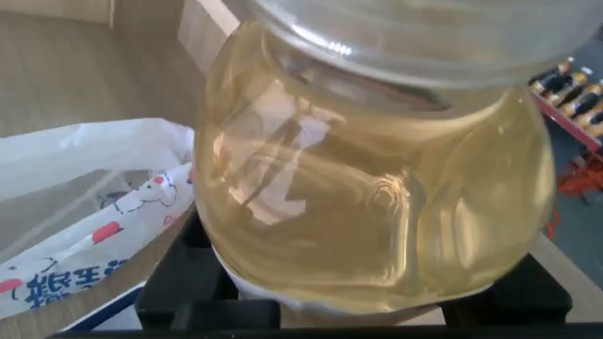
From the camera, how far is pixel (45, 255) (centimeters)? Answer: About 27.4cm
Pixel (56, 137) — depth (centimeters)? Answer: About 34.4cm
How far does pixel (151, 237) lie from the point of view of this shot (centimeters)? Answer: About 35.2cm
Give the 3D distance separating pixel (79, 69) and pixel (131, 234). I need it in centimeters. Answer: About 40.9cm
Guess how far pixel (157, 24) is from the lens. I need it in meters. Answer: About 0.701m
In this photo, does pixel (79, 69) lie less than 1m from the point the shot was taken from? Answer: Yes
